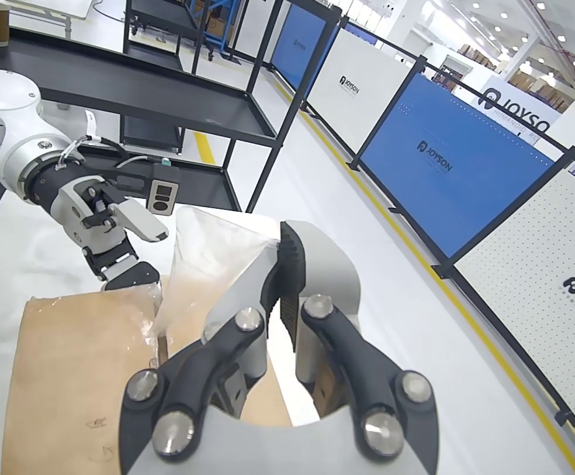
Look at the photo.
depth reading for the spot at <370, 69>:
2245 mm
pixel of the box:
<66, 386>
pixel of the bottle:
Not in view
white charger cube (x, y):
White charger cube not visible
